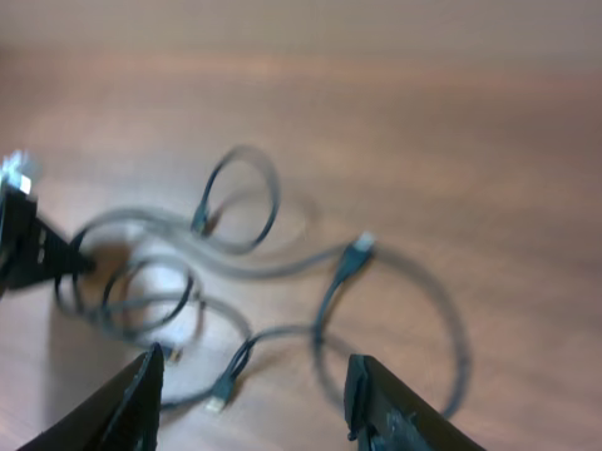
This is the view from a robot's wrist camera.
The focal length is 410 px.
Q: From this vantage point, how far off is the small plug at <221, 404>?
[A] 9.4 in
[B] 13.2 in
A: B
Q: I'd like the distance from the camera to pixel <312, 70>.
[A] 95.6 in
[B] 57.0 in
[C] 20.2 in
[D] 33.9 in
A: C
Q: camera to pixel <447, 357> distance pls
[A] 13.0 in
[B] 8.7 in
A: A
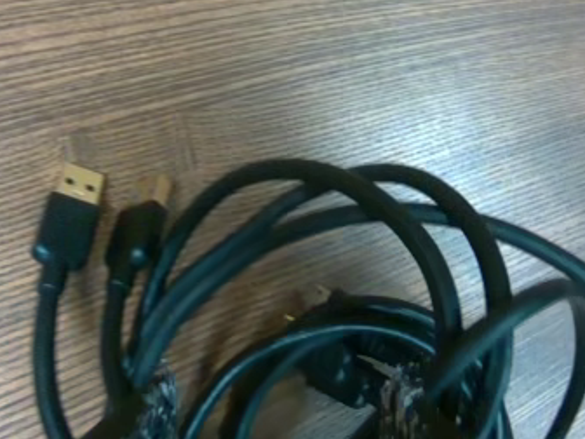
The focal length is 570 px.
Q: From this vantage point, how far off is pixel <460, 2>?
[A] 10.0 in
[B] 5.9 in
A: A
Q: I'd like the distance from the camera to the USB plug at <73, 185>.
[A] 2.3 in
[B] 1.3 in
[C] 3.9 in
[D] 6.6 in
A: D
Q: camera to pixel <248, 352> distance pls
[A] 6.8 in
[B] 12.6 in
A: A
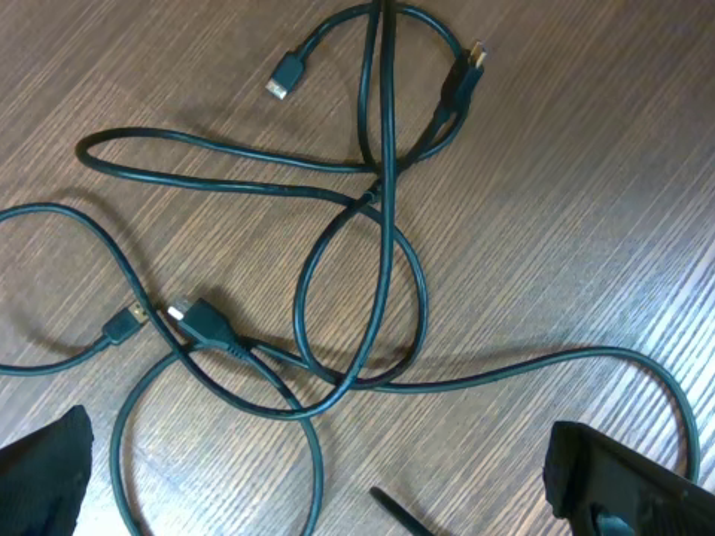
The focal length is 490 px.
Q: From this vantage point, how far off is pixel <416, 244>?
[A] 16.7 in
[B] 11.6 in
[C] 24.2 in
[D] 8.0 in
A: B
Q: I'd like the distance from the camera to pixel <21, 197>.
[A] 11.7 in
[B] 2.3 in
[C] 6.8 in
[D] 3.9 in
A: A
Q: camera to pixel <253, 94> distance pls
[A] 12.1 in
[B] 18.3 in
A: A
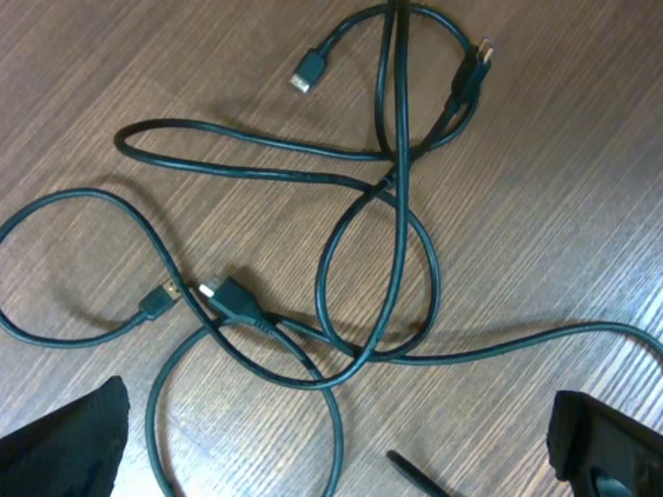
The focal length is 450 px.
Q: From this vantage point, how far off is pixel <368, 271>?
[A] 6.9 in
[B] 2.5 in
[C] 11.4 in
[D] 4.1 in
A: C
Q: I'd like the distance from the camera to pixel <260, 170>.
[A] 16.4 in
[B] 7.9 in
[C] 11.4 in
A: C
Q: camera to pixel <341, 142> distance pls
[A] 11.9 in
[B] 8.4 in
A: A
